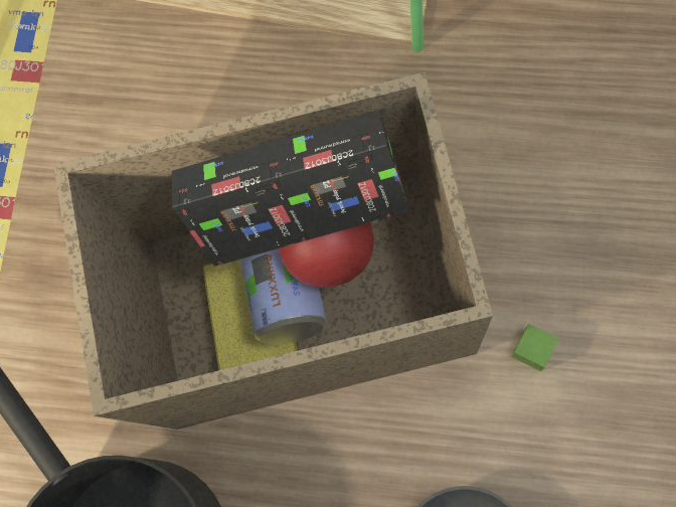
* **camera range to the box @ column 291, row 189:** 26.0 in
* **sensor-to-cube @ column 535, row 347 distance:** 32.0 in
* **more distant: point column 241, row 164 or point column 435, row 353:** point column 435, row 353
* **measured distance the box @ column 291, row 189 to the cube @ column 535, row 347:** 11.8 in
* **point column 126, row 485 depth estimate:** 33.4 in
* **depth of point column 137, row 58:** 37.8 in
